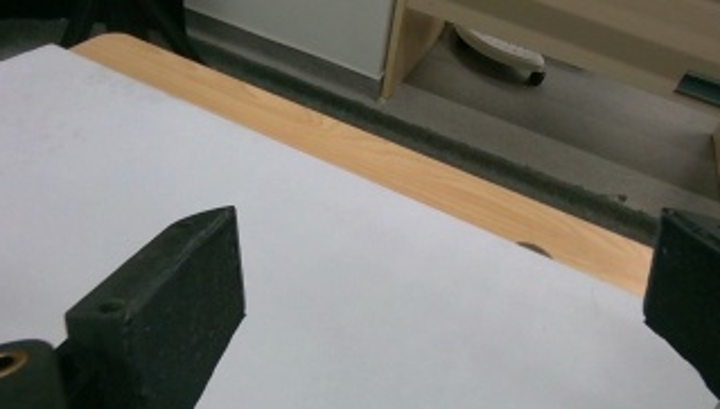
<question>Give the 3D distance separating the sheet located at (262, 301) and the spot at pixel (224, 387). In mm, please. Number only. If it isn't there, say N/A.</question>
<answer>64</answer>
